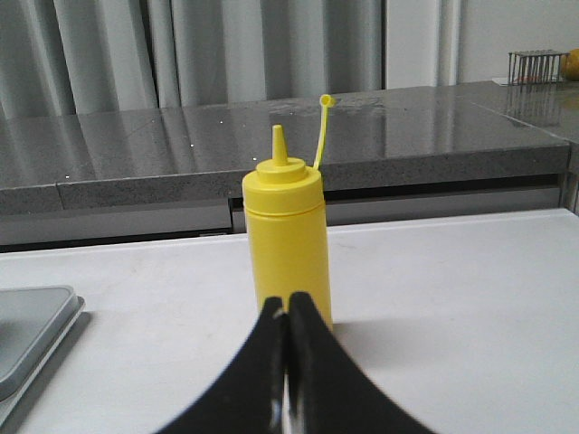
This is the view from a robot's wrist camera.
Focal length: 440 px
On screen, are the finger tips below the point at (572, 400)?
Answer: no
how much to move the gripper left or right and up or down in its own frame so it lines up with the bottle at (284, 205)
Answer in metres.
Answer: left: 0.01, down: 0.04
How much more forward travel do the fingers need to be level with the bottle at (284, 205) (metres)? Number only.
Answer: 0.20
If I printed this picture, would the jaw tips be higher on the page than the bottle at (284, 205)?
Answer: no
